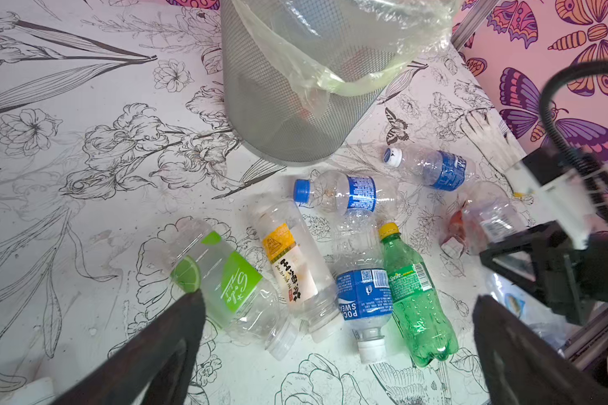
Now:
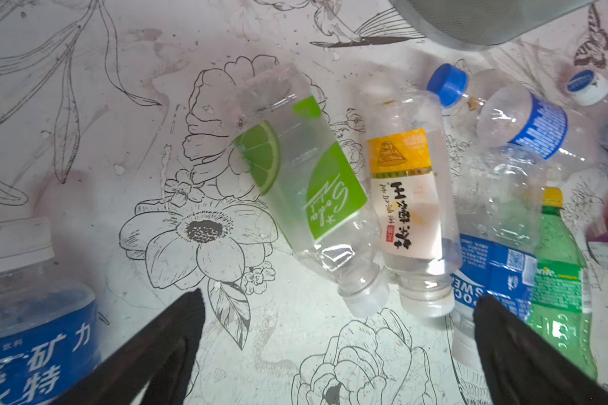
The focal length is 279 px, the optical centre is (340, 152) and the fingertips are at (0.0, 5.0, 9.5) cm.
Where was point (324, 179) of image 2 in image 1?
[229, 274]
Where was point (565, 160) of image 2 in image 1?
[390, 204]
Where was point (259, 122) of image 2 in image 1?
[183, 257]
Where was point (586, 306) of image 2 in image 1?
[425, 285]
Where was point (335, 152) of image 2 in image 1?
[235, 256]
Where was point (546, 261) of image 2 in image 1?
[396, 269]
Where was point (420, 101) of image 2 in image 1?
[286, 206]
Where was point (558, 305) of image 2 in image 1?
[409, 293]
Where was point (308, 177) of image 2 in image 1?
[220, 277]
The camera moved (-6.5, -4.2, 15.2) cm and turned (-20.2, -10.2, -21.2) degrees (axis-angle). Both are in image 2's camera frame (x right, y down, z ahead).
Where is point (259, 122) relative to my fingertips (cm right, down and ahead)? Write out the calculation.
In image 1: (183, 257)
Lens distortion: small, but non-square pixels can throw off triangulation
Depth by eye ≈ 16.0 cm
Right of the camera = (x − centre x) × depth / focal length = (259 − 340) × 16.0 / 279 = -4.6 cm
Down from the camera = (y − centre y) × depth / focal length = (122 − 152) × 16.0 / 279 = -1.7 cm
Offset = (right, down, depth) − fingertips = (-4.6, -1.7, 16.0) − (0.0, 5.0, 9.5) = (-4.6, -6.7, 6.5) cm
Would the fingertips close on that exact spot? no
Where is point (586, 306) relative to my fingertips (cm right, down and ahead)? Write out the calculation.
In image 1: (425, 285)
Lens distortion: small
With the camera's turn undone = (425, 285) rotated by (20.2, 10.2, 21.2) degrees = (434, 212)
Disparity in x = 434 − 586 = -152 px
Pixels from centre = 434 − 340 = 94 px
Depth = (focal length × move right − pixels from centre × move ahead) / disparity = (279 × (-6.5) − 94 × 15.2) / (-152) = (-1813.5 − 1428.8) / (-152) = -3242.3 / (-152) = 21.3 cm
Right of the camera ≈ 19.0 cm
Down from the camera ≈ 11.0 cm
Offset = (right, down, depth) − fingertips = (19.0, 11.0, 21.3) − (0.0, 5.0, 9.5) = (19.0, 6.0, 11.8) cm
Would the fingertips close on that exact spot? no
